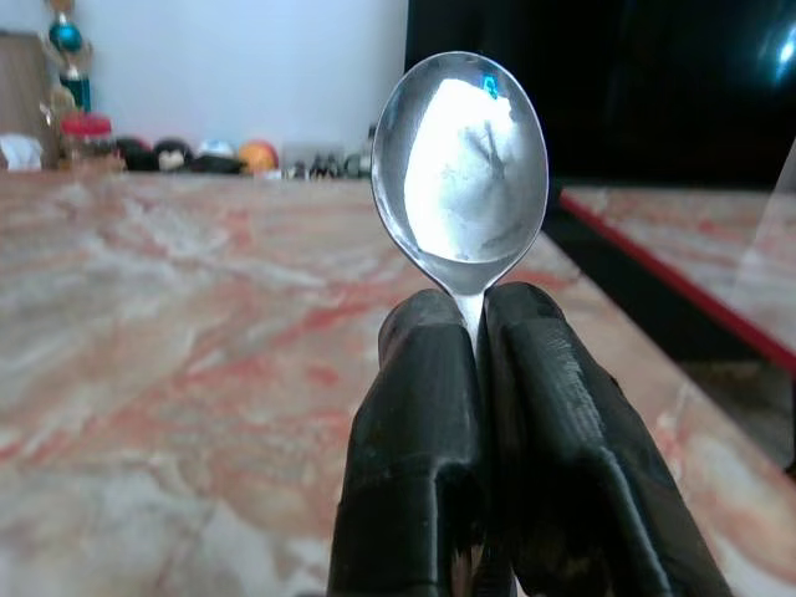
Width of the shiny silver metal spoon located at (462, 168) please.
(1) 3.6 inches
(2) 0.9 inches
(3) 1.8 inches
3
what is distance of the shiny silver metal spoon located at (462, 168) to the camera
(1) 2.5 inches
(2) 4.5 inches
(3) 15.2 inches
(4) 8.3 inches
2
